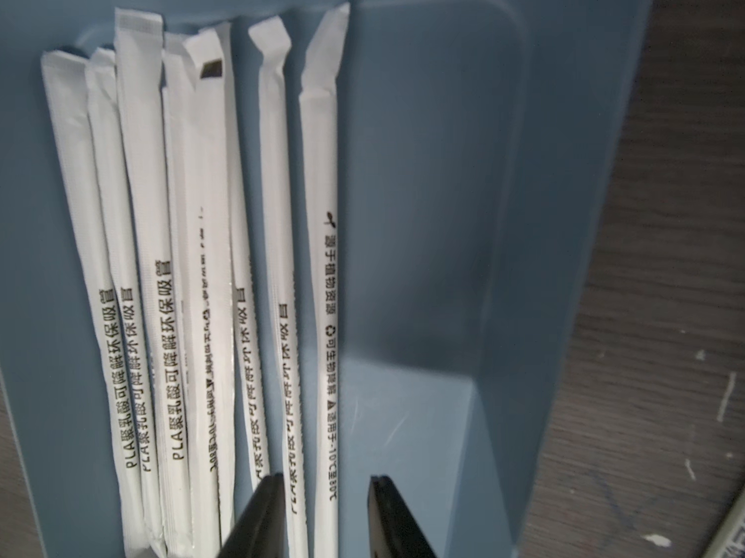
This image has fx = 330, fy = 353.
### How far left or right should I steer the arm to line up with the storage box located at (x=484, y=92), in cm? Tell me briefly.
About 4.2 centimetres right, I think.

### Along the direction of approach, how far does the storage box lie ahead of the tips, in cm? Tell me briefly.
4.8 centimetres along the approach axis.

